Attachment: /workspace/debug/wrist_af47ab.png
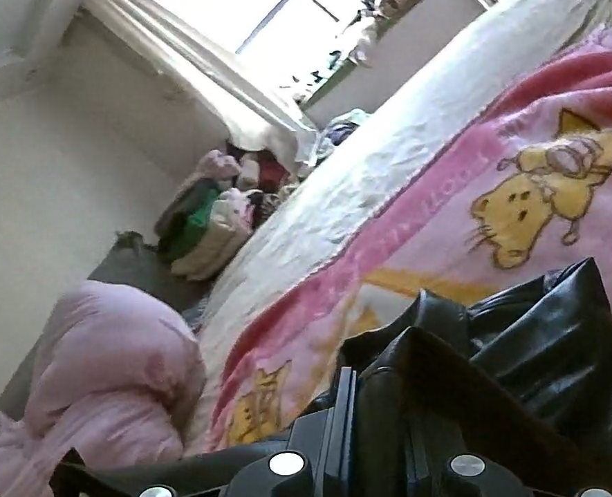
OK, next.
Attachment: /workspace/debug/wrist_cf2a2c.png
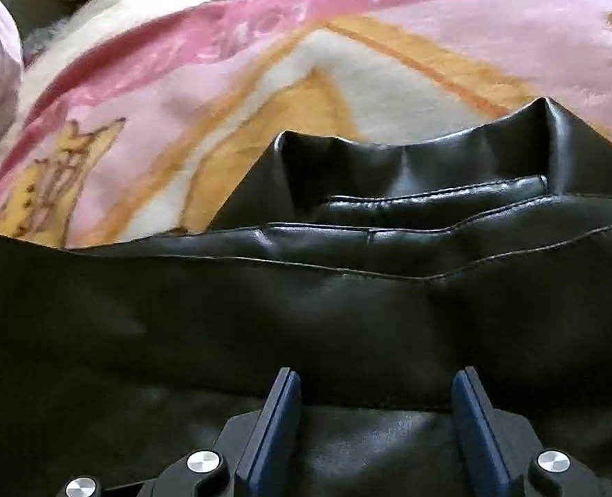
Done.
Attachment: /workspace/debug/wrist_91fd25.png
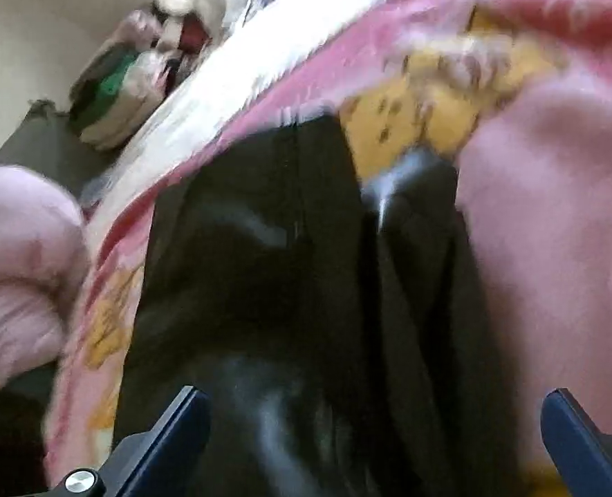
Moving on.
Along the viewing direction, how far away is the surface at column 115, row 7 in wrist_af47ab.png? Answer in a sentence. The depth of the surface at column 115, row 7 in wrist_af47ab.png is 2.48 metres.
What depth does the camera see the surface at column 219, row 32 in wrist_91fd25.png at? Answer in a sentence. The camera sees the surface at column 219, row 32 in wrist_91fd25.png at a depth of 2.32 metres.
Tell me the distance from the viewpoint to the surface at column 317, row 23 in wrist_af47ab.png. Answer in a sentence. In camera coordinates, the surface at column 317, row 23 in wrist_af47ab.png has a depth of 2.92 metres.
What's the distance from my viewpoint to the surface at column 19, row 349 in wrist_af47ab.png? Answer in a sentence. The surface at column 19, row 349 in wrist_af47ab.png is at a depth of 1.71 metres.
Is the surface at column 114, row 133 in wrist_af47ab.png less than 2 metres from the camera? no
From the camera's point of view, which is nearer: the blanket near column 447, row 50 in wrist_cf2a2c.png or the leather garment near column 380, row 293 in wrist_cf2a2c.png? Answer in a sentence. Of the blanket near column 447, row 50 in wrist_cf2a2c.png and the leather garment near column 380, row 293 in wrist_cf2a2c.png, nearest the camera position is the leather garment.
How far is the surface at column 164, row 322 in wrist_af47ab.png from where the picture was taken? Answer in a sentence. Looking through the camera, the surface at column 164, row 322 in wrist_af47ab.png is about 1.11 metres away.
